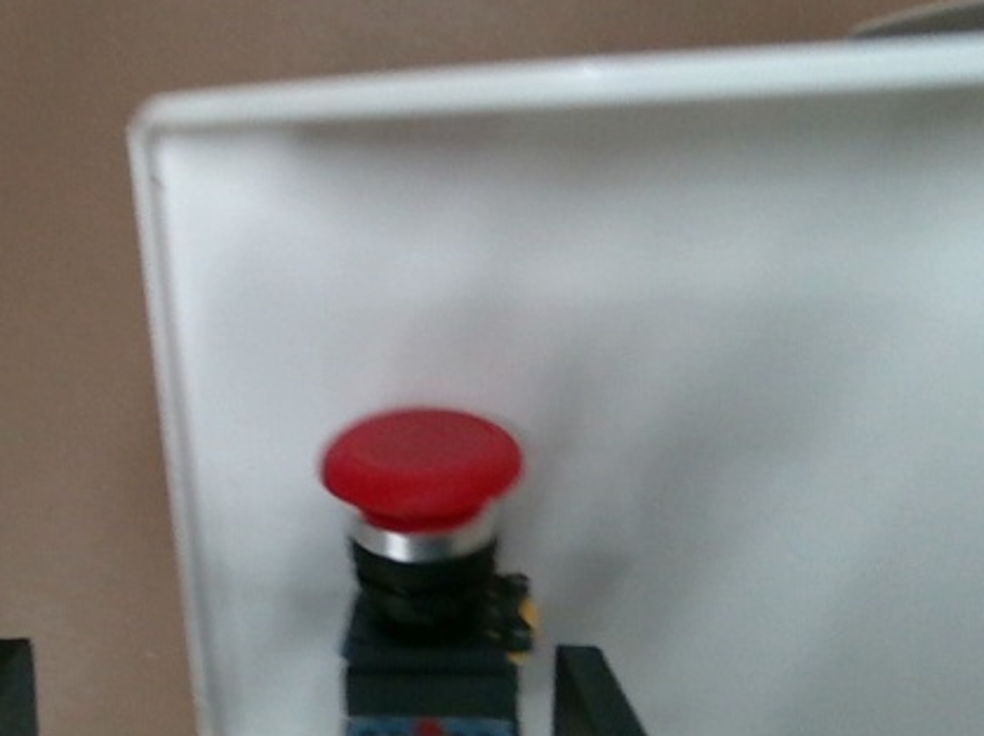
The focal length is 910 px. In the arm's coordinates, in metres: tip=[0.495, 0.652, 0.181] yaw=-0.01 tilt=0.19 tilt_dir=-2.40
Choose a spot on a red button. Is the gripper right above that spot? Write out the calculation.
Red button: at (422, 584)
Where the gripper would land: (347, 538)
Error right in the picture ≈ 0.020 m
Error up in the picture ≈ 0.005 m, ignoring height (the point only appears below the landing spot because of the viewpoint)
Picture right, in the arm's axes = (cos(yaw), sin(yaw)) = (cos(-0.01), sin(-0.01)) = (1.000, -0.010)
Picture up, in the arm's axes = (-sin(yaw), cos(yaw)) = (0.010, 1.000)
Move = error right * picture right + error up * picture up = 0.020 * (1.000, -0.010) + 0.005 * (0.010, 1.000) = (0.020, 0.005) m
Goal = tip + move = (0.495, 0.652) + (0.020, 0.005) = (0.515, 0.657) m
Distance to move = sqrt(0.020^2 + 0.005^2) = 0.021 m
Lined up (within 0.02 m)? 0.021 >= 0.02, so no
